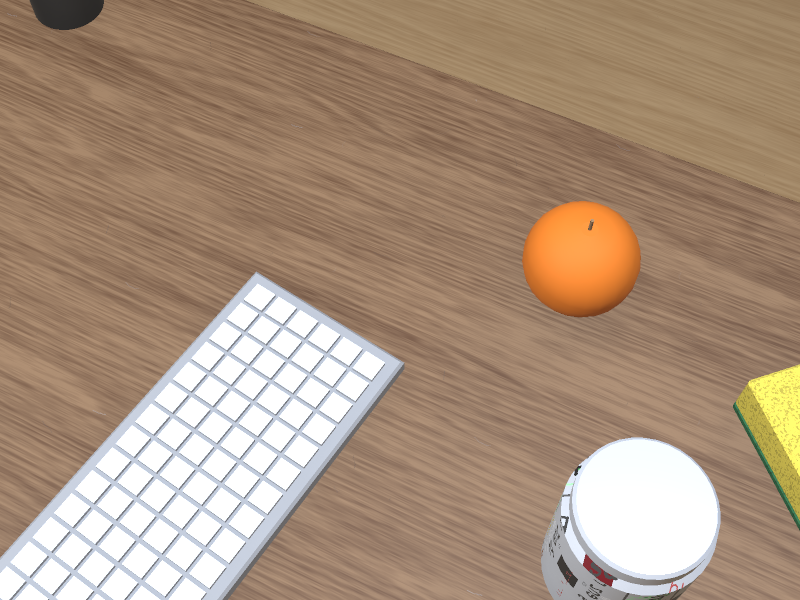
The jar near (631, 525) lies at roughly twenty-two inches from the camera.
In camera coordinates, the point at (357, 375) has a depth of twenty-eight inches.
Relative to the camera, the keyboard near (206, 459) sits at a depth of twenty-seven inches.
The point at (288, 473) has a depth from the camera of twenty-six inches.
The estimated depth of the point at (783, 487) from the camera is twenty-seven inches.
